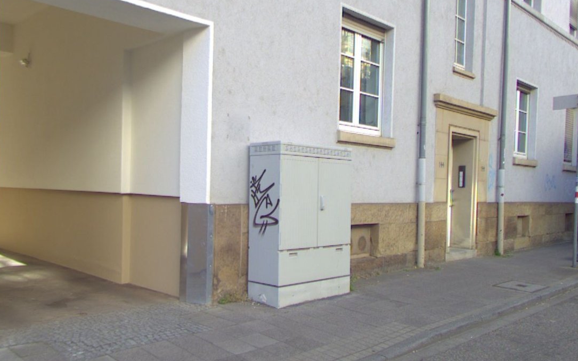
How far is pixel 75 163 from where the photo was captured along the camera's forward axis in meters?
7.77

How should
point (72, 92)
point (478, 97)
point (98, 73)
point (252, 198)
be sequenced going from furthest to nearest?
point (478, 97)
point (72, 92)
point (98, 73)
point (252, 198)

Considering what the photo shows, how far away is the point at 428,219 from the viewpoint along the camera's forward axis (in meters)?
9.73

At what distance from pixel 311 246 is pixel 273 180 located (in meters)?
0.94

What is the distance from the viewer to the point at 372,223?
28.4 feet

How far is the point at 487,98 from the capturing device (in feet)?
37.9

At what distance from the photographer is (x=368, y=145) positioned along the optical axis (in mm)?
8326

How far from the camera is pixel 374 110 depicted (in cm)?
915

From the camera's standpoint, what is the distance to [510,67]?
40.2 feet

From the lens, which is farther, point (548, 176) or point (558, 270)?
point (548, 176)

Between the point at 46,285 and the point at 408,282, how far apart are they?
4986 millimetres

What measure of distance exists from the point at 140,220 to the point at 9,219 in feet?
14.4

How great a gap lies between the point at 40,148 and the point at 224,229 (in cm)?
445

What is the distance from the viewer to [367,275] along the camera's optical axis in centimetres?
810

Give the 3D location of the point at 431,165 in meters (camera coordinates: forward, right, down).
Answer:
(9.88, 2.50, -0.25)

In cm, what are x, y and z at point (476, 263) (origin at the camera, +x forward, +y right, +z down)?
(1003, 333, 145)

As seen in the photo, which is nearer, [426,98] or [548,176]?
[426,98]

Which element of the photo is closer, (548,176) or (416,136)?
(416,136)

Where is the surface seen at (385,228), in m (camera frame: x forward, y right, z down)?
(8.64, 1.49, 0.74)

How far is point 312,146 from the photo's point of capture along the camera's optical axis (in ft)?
21.3

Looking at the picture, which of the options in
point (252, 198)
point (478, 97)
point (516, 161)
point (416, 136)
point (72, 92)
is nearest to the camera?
point (252, 198)

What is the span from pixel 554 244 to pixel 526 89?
3772 mm

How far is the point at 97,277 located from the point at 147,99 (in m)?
2.52
